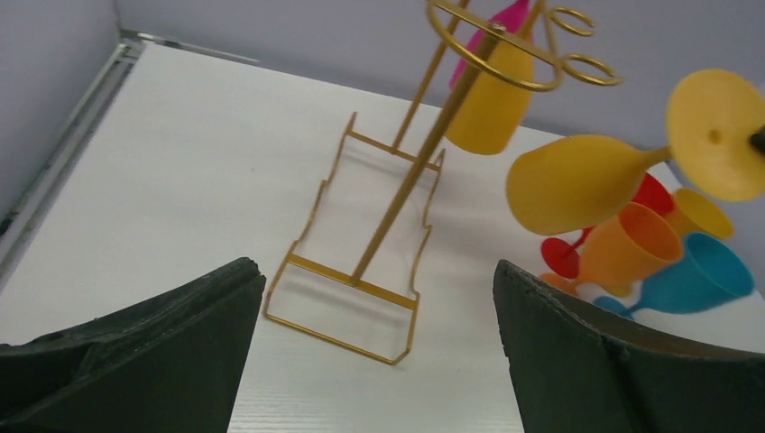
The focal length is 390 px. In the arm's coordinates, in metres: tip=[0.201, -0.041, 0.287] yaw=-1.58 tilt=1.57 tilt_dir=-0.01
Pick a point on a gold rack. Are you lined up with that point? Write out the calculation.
Gold rack: at (495, 36)
Going straight down, the gripper lands at: (291, 422)
Error right in the picture ≈ 0.052 m
Error up in the picture ≈ 0.128 m
Picture right, in the arm's axes = (cos(yaw), sin(yaw)) = (cos(-1.58), sin(-1.58)) = (-0.009, -1.000)
Picture up, in the arm's axes = (-sin(yaw), cos(yaw)) = (1.000, -0.009)
Move = error right × picture right + error up × picture up = 0.052 × (-0.009, -1.000) + 0.128 × (1.000, -0.009) = (0.128, -0.053) m
Target = tip + move = (0.201, -0.041) + (0.128, -0.053) = (0.329, -0.094) m
Distance to move = √(0.128² + (-0.053)²) = 0.139 m
Lined up (within 0.02 m)? 0.139 ≥ 0.02, so no
